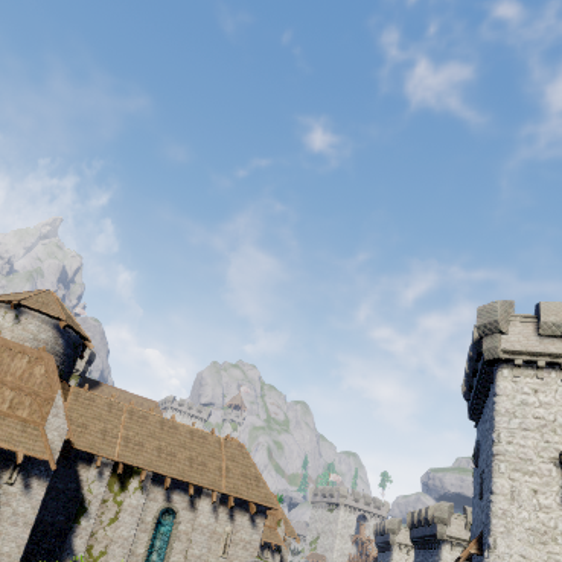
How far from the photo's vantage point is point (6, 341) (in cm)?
1914

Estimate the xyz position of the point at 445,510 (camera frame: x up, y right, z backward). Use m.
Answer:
(-22.25, 15.51, -45.92)

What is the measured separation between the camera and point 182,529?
22659 mm

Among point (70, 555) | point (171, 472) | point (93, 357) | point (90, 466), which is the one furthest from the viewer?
point (93, 357)

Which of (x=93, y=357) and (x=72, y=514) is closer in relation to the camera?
(x=72, y=514)

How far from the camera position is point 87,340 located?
83.5 ft

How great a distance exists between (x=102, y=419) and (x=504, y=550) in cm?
1971

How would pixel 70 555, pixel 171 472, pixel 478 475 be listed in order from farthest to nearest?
pixel 478 475 → pixel 171 472 → pixel 70 555

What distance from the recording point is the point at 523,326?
26.8 metres

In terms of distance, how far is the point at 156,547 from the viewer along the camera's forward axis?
2197 centimetres

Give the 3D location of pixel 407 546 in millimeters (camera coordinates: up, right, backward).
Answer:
(-35160, 16440, -61978)

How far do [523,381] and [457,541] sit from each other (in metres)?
27.8

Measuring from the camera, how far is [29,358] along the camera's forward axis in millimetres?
19446

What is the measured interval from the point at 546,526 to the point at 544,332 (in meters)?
9.30

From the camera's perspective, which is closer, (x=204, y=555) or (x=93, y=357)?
(x=204, y=555)

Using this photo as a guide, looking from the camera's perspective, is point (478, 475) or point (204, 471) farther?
point (478, 475)

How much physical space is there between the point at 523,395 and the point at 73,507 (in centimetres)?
2258

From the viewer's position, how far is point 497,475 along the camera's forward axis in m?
23.4

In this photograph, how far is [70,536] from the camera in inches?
780

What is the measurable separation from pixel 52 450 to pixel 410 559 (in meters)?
58.6

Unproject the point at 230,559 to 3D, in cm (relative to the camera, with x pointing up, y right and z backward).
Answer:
(-1454, -261, -2332)

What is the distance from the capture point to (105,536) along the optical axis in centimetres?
2072

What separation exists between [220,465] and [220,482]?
1.10 meters
